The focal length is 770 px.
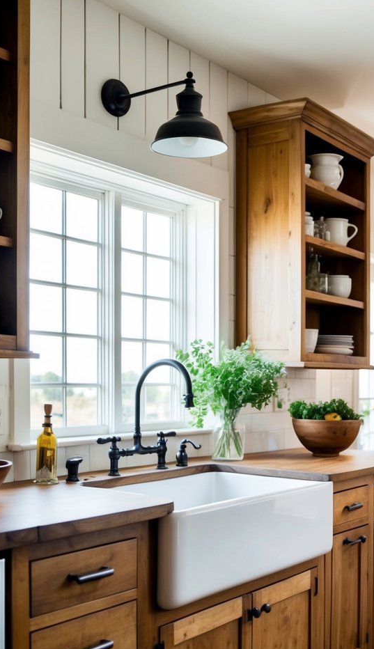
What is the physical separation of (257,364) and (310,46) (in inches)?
55.2

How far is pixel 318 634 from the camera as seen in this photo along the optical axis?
269 cm

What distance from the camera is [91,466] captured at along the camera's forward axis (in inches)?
108

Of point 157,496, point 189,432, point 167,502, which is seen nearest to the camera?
point 167,502

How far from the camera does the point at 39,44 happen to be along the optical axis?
2669mm

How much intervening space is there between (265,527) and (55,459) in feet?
2.23

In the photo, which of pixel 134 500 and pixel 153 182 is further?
pixel 153 182

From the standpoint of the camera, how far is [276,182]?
3563 millimetres

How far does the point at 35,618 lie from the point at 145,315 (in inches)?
71.7

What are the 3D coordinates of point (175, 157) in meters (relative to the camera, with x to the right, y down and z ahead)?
(-0.05, -0.68, 3.17)

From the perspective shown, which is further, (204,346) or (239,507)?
(204,346)

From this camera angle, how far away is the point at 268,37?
3.28m

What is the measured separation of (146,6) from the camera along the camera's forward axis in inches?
118

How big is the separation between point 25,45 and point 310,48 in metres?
1.60

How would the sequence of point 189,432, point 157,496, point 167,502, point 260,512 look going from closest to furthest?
point 167,502 → point 260,512 → point 157,496 → point 189,432

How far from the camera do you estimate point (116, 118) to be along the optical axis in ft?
9.75

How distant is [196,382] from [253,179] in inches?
42.7

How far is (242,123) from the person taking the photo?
3.63 m

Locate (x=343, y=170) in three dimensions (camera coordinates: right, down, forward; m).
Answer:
(0.80, -0.79, 4.02)

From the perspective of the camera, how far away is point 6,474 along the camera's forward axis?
1.98m

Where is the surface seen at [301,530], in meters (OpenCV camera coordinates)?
(0.38, 0.68, 2.52)

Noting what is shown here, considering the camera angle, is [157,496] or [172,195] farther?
[172,195]

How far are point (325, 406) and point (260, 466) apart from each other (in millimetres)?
636
